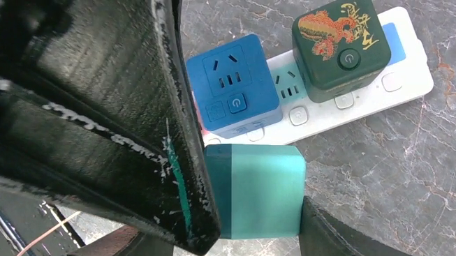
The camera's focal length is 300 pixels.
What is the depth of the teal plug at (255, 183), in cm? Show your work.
True size ≈ 4.1 cm
Edges: (255, 145), (255, 238)
Size in the image = 238 - 145 = 93 px
Depth = focal length * true size / size in the image = 300 * 4.1 / 93 = 13.2 cm
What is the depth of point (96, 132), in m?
0.079
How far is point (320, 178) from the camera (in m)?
0.299
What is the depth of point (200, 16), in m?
0.318
